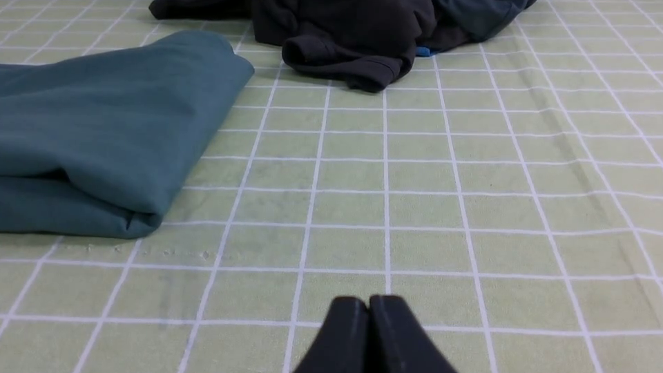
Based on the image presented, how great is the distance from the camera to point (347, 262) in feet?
1.144

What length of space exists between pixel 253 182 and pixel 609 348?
0.235 meters

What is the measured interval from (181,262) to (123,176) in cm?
6.0

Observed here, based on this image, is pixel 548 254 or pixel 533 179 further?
pixel 533 179

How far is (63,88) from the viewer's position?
47.8cm

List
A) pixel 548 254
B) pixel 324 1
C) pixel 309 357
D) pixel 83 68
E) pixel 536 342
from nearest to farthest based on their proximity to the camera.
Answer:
pixel 309 357 → pixel 536 342 → pixel 548 254 → pixel 83 68 → pixel 324 1

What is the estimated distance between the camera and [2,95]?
491 mm

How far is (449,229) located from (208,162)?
6.88 inches

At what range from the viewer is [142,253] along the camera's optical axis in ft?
1.162

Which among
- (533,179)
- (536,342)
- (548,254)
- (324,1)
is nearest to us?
(536,342)

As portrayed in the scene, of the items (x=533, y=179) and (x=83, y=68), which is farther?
(x=83, y=68)

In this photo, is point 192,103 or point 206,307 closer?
point 206,307

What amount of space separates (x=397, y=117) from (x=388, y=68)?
0.059 metres

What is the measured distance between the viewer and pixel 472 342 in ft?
0.988

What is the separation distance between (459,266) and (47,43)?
19.42 inches

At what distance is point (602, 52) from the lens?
1.946ft

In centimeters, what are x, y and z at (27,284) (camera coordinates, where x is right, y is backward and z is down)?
(-15.9, -33.5, 5.1)

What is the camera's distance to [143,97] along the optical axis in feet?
1.456

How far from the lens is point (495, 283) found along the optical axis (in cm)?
33.5

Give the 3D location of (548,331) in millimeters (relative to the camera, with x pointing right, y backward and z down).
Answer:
(107, -307, 71)

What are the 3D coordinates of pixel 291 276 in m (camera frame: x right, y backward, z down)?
(-0.021, -0.337, 0.048)

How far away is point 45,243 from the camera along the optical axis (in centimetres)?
36.2

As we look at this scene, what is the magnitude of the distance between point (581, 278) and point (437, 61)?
303mm
